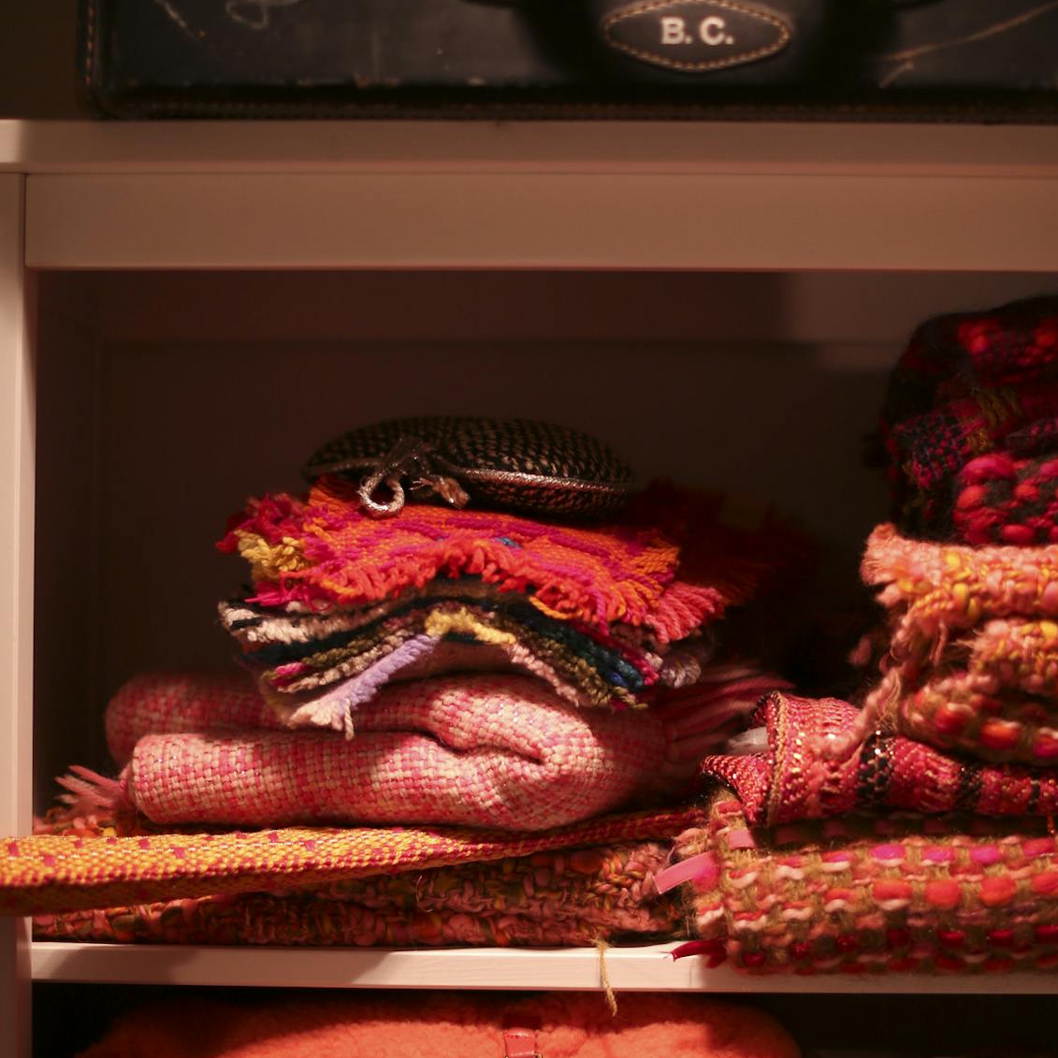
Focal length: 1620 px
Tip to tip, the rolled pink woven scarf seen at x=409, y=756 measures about 29.8cm.
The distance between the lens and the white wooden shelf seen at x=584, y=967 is 73.6cm.
